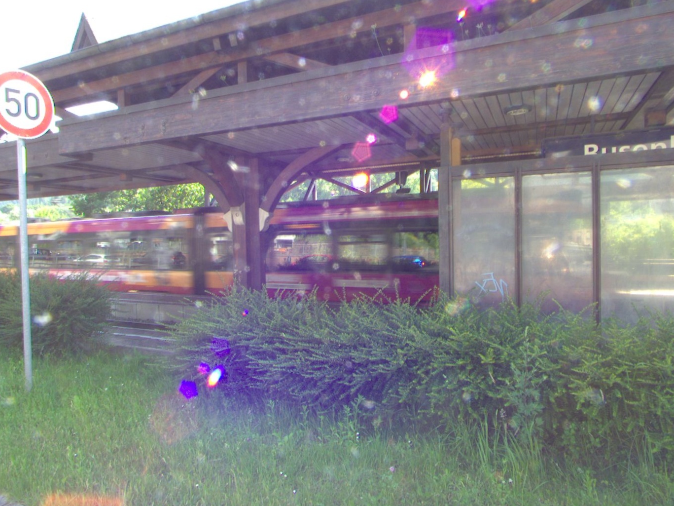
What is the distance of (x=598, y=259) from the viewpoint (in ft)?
13.9

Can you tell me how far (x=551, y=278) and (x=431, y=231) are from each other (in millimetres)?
3190

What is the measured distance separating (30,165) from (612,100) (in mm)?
7315

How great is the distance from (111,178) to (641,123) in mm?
8168

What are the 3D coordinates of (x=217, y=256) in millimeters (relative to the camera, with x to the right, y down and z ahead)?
(-4316, 134, 17086)

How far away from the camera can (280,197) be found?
277 inches

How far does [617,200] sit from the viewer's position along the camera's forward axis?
4238mm

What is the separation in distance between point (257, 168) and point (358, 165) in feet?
5.79

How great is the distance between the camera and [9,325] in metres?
5.86

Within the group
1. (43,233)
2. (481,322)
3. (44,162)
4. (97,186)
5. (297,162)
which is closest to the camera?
(481,322)

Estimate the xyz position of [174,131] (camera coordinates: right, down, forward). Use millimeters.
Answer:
(-1815, -1305, 5216)

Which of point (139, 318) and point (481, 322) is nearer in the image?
point (481, 322)

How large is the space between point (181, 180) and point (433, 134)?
532 centimetres

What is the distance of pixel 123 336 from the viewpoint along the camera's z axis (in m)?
9.55

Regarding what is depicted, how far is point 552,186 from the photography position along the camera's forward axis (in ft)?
14.5

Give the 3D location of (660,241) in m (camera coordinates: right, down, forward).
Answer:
(2.53, -0.09, 4.12)

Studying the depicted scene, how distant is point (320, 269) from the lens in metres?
15.5

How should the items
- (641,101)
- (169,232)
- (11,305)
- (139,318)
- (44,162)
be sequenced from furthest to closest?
(169,232) → (139,318) → (44,162) → (11,305) → (641,101)

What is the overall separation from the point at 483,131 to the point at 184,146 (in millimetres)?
3731

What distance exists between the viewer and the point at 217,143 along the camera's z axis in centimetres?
604

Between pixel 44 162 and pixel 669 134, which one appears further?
pixel 44 162

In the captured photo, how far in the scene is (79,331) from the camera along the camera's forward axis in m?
5.64

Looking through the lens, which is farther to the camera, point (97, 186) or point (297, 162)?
point (97, 186)
